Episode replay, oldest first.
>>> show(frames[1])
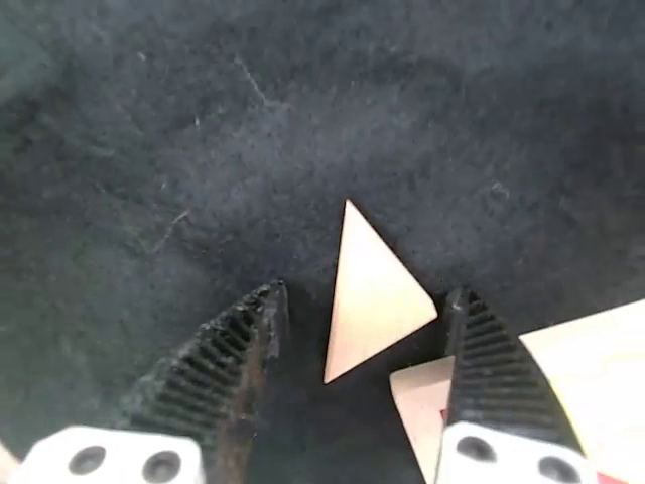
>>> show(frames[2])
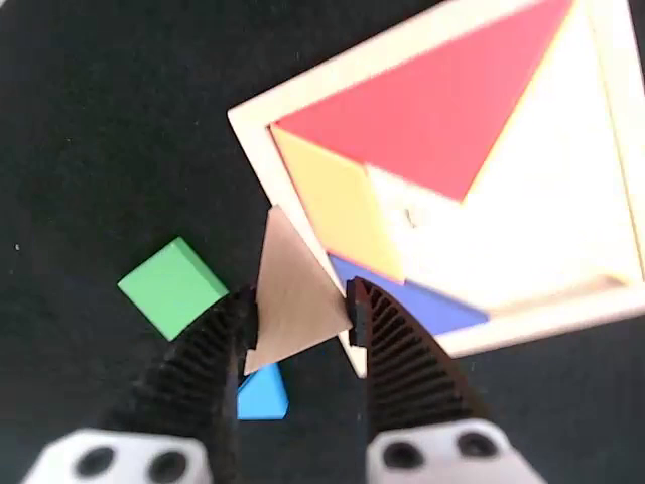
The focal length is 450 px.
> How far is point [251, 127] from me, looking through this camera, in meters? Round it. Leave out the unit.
0.16
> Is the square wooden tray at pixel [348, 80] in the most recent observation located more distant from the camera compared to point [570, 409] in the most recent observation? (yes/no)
No
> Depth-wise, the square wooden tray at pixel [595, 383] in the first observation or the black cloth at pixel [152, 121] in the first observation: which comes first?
black cloth
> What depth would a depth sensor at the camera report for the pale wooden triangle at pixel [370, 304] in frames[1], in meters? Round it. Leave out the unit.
0.12
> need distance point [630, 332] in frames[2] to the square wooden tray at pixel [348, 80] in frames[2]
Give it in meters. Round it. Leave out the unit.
0.15
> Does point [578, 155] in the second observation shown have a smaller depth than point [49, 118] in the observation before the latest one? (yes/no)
No
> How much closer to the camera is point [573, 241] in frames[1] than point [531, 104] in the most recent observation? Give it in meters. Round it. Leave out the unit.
0.04
